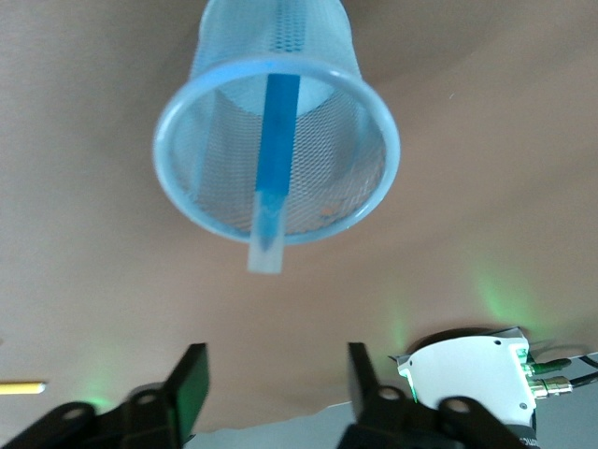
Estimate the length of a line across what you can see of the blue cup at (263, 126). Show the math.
True span ≈ 8.1 cm
Opposite edges: (157, 174), (364, 82)
Span in pixels = √((364 - 157)² + (174 - 82)²) = 227 px
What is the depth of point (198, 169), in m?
0.165
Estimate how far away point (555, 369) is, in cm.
49.9
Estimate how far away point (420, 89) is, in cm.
21.6
